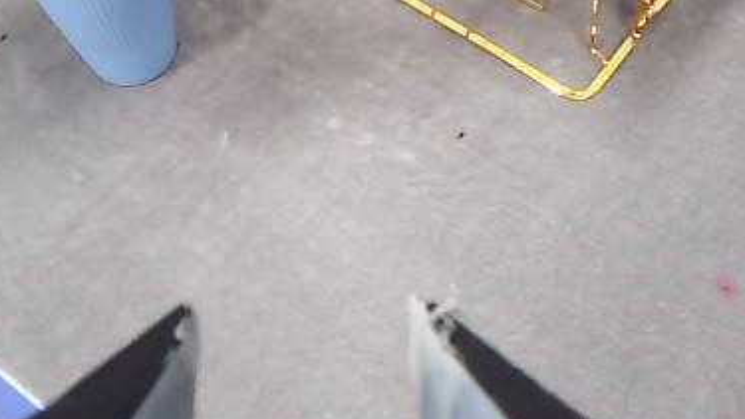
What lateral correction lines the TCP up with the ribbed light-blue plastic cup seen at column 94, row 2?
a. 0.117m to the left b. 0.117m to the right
a. 0.117m to the left
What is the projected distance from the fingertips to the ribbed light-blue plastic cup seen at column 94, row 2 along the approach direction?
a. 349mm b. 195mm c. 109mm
a. 349mm
